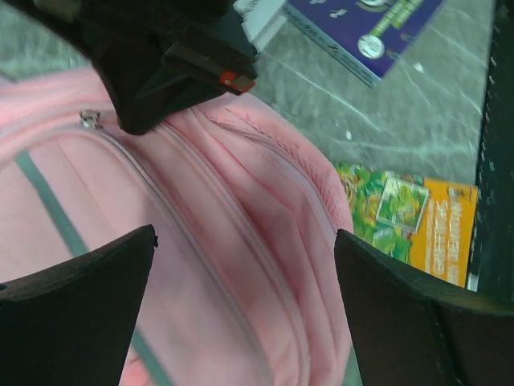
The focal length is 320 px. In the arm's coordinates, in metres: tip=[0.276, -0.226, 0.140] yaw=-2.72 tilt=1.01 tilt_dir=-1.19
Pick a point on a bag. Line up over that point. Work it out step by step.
Bag: at (243, 201)
Spot straight below the gripper: (241, 233)
Offset right in the picture: about 0.001 m
Offset up in the picture: about 0.020 m
Picture right, in the arm's axes = (cos(yaw), sin(yaw)) = (cos(-2.72), sin(-2.72)) = (-0.912, -0.409)
Picture up, in the arm's axes = (-sin(yaw), cos(yaw)) = (0.409, -0.912)
Move = offset right * picture right + offset up * picture up = 0.001 * (-0.912, -0.409) + 0.020 * (0.409, -0.912) = (0.007, -0.019) m
Target = tip + move = (0.276, -0.226) + (0.007, -0.019) = (0.283, -0.245) m
Length of the move = sqrt(0.007^2 + (-0.019)^2) = 0.02025 m
Lined up already (within 0.02 m)? 0.02025 >= 0.02, so no
